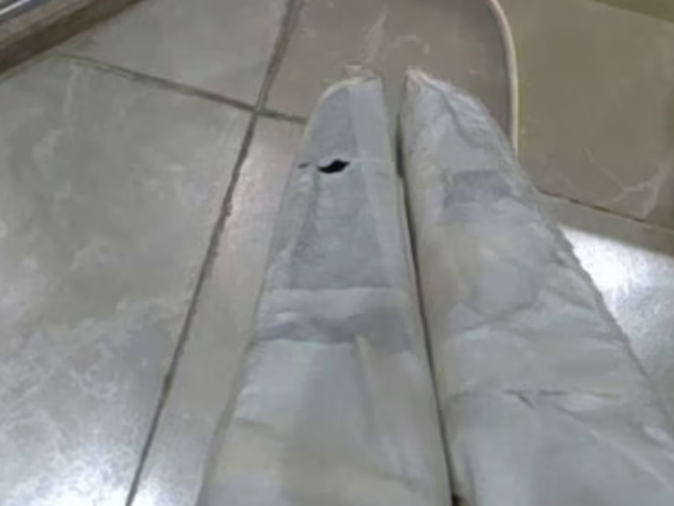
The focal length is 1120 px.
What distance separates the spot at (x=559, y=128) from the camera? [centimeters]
71.4 centimeters
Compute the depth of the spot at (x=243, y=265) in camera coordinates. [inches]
27.1 inches
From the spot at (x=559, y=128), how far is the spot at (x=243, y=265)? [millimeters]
218 millimeters
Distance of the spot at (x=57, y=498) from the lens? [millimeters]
665 millimeters
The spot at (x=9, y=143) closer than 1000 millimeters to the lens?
yes
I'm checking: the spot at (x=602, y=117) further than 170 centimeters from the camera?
no
